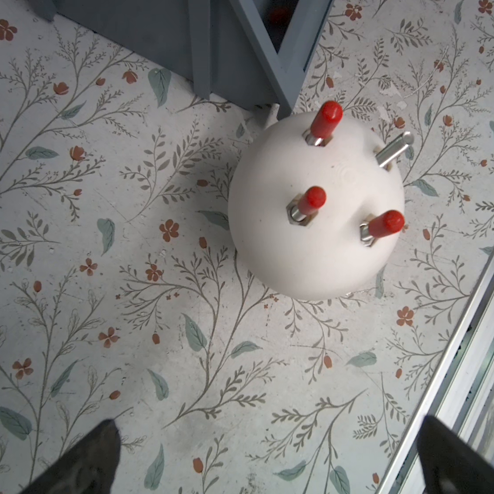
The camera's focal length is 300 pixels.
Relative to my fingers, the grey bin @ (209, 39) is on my left.
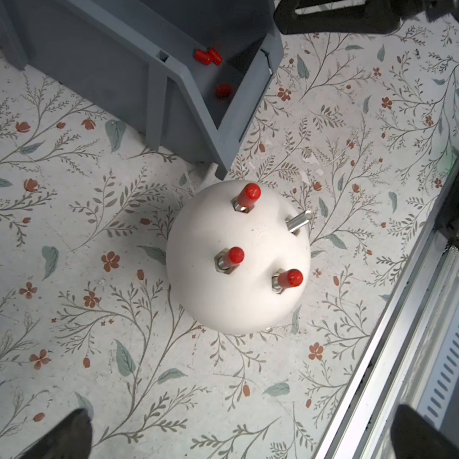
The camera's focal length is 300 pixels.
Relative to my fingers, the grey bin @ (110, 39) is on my left.
